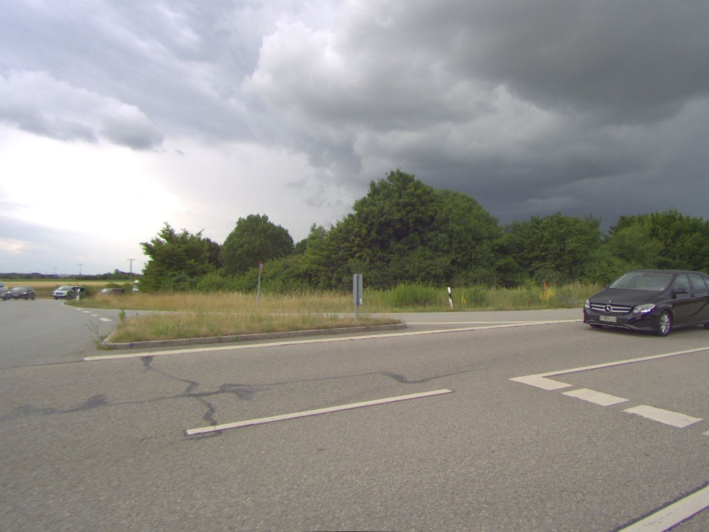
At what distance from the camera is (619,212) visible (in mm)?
42615

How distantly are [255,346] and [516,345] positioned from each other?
4.91 metres

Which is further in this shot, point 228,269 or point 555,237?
point 228,269

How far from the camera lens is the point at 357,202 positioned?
110 feet

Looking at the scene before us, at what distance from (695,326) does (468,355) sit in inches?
314

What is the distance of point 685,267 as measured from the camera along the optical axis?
1383 inches

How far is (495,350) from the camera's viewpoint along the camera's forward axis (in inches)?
306

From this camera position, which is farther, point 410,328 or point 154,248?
point 154,248

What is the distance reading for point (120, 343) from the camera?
782 cm

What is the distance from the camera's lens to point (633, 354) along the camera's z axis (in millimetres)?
7570

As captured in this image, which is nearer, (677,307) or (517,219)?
(677,307)

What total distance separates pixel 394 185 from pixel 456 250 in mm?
7203

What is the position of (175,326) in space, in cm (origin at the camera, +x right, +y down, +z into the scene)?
(-357, 116, 868)

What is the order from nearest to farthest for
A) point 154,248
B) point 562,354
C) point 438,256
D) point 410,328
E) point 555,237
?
point 562,354 → point 410,328 → point 438,256 → point 555,237 → point 154,248

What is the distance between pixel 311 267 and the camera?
3230 cm

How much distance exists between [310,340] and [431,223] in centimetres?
2533

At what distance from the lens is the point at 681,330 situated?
10636mm

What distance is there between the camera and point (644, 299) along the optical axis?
10.7m

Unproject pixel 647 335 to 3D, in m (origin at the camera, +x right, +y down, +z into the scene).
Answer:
(6.60, 1.51, 9.83)

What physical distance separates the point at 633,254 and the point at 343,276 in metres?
20.3

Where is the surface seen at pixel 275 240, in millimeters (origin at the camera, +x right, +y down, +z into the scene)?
(-7736, -2456, 42776)

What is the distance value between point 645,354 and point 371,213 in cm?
2675

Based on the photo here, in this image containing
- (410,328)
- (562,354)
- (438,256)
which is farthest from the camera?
(438,256)
